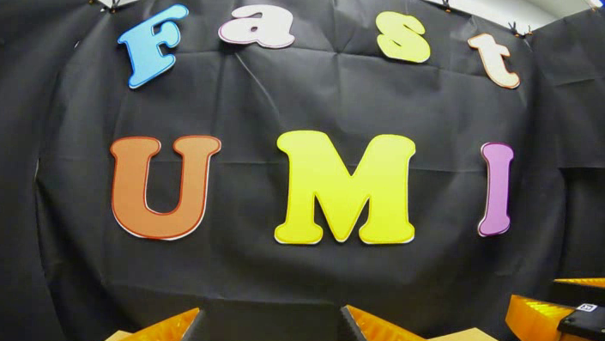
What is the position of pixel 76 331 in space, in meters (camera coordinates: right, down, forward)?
(-0.661, 0.514, 0.460)

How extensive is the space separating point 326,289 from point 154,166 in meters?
0.541

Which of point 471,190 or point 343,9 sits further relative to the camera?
point 343,9

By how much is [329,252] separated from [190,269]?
325mm

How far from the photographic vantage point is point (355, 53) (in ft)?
2.379

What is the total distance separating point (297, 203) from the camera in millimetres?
608

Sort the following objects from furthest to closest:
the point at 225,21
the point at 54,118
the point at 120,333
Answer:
1. the point at 225,21
2. the point at 54,118
3. the point at 120,333

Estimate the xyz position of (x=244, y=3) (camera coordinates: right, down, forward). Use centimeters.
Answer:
(-17.5, -65.2, 75.3)

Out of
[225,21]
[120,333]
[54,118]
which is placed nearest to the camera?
[120,333]

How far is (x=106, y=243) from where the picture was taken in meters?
0.548

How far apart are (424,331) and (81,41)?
59.95 inches

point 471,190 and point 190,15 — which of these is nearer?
point 471,190

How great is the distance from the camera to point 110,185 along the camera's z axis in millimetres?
599

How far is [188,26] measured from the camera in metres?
0.722

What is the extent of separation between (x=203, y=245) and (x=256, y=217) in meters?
0.144

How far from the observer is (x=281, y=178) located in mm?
624

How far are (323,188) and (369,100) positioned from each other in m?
0.292

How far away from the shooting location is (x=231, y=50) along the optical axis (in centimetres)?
70.5

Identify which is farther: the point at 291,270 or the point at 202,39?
the point at 202,39

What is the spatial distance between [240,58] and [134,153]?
40.8cm

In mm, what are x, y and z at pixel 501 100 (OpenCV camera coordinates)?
(648, -278, 695)

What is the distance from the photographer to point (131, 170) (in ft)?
1.996

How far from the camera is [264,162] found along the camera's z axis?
24.94 inches
